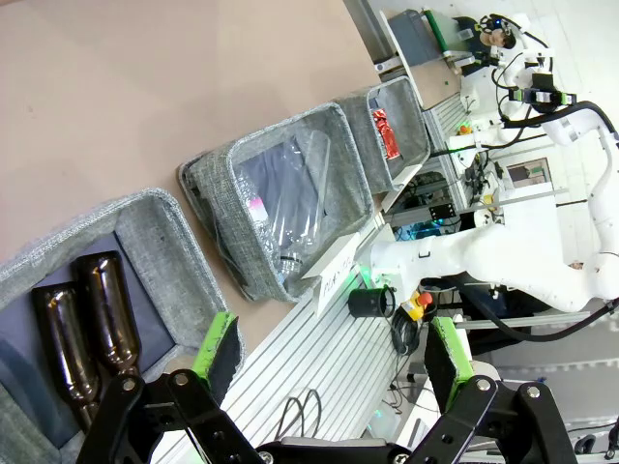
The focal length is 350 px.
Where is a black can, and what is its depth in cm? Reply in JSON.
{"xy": [366, 302], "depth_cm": 90.1}
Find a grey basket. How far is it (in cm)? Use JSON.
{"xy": [207, 178], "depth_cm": 40.7}
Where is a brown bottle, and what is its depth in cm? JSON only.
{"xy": [65, 347], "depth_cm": 27.7}
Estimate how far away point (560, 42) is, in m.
2.020
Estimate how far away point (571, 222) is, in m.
2.615
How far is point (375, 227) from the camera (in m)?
1.061
